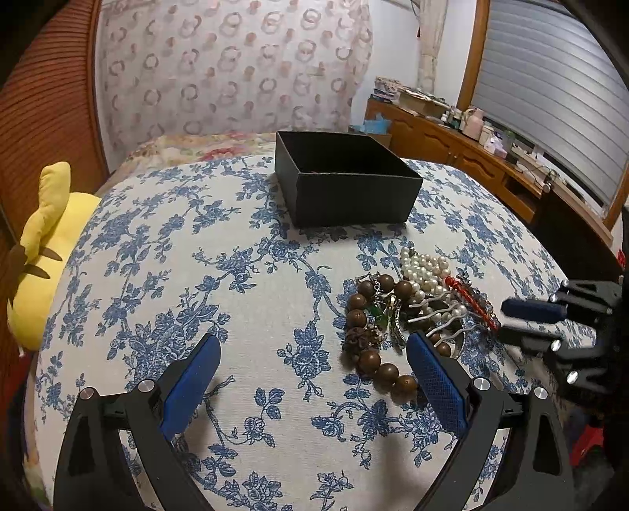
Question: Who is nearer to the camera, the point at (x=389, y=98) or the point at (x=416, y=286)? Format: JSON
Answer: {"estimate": "point at (x=416, y=286)"}

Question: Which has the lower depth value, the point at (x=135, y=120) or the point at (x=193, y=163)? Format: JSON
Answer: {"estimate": "point at (x=193, y=163)"}

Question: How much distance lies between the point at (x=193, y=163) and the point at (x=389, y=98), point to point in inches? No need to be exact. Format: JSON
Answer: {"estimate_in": 83}

